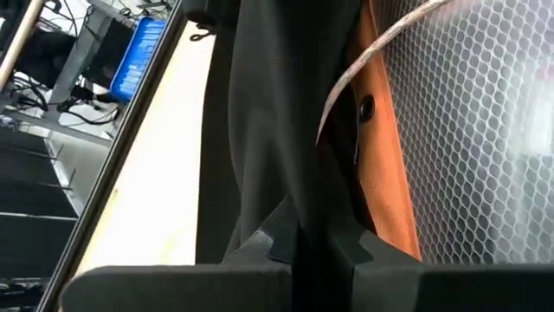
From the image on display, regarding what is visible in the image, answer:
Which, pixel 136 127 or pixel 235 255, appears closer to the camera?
pixel 235 255

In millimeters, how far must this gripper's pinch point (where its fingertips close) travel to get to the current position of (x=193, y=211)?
206

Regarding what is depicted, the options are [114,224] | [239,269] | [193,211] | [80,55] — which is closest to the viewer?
[239,269]

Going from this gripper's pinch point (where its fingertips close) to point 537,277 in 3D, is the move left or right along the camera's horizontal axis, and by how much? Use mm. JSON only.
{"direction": "right", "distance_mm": 22}

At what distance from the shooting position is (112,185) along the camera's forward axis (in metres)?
0.41

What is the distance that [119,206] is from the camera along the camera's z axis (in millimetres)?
388

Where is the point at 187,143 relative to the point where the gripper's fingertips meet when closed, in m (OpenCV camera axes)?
(-0.118, -0.036, 0.220)

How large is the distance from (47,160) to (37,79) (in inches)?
47.46

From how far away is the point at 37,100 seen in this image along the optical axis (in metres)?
2.16

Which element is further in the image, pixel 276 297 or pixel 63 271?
pixel 63 271

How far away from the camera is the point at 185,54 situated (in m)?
0.40

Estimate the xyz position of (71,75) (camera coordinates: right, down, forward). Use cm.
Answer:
(-164.9, -65.3, 219.8)

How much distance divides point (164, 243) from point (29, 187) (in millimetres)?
2972

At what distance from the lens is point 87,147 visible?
2.83 meters

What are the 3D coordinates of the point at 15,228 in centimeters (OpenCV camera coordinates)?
(-184.5, 49.0, 193.8)

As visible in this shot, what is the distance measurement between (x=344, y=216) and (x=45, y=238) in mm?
2635

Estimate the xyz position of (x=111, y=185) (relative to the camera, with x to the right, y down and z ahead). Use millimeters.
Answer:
(-251, 40, 415)

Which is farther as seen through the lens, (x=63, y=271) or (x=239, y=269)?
(x=63, y=271)

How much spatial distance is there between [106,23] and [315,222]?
8.659 ft

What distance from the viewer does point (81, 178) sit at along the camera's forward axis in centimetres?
270.3

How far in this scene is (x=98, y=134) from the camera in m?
2.67

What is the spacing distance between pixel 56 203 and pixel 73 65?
120.3 centimetres

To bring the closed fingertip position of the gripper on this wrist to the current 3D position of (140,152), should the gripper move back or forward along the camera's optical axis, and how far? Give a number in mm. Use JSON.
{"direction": "forward", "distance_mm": 288}

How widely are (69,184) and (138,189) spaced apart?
10.317 ft

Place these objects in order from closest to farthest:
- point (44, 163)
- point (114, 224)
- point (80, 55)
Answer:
point (114, 224) → point (80, 55) → point (44, 163)

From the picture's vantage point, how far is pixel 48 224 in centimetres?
214.3

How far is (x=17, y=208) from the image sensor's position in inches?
83.60
